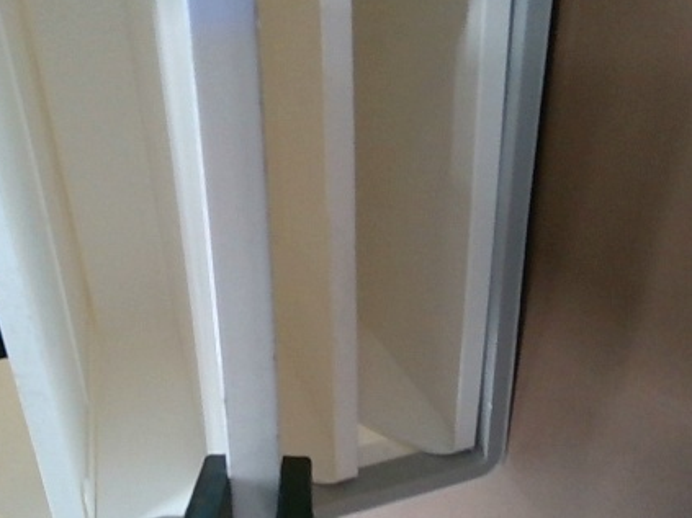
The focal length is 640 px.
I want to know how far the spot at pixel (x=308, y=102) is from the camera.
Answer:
25.3 cm
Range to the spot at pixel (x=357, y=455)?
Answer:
32.0 cm
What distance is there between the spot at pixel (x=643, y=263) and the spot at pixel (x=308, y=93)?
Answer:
14.0 cm
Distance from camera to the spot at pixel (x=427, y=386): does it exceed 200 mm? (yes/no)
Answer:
yes
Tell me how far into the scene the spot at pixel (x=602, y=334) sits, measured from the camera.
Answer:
26.0 cm
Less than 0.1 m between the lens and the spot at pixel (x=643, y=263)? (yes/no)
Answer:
no
